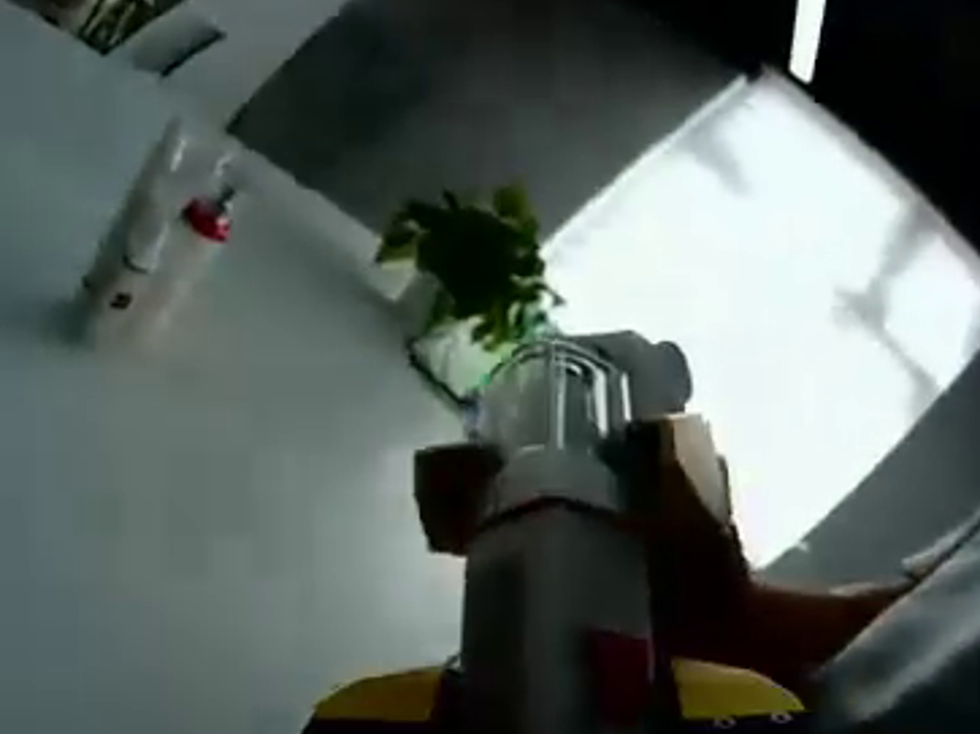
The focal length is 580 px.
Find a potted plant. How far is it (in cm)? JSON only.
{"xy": [480, 296], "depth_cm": 110.0}
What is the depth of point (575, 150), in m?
2.63
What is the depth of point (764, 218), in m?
2.51
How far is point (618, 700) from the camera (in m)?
0.08
